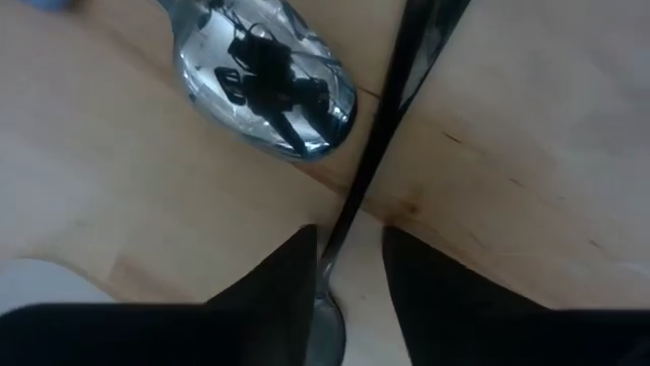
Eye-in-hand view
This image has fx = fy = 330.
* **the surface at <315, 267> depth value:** 9 cm
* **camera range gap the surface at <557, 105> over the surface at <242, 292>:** 2 cm
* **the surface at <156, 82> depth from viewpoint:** 9 cm
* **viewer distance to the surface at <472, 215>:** 10 cm
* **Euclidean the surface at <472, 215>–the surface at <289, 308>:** 6 cm
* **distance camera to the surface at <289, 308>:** 6 cm
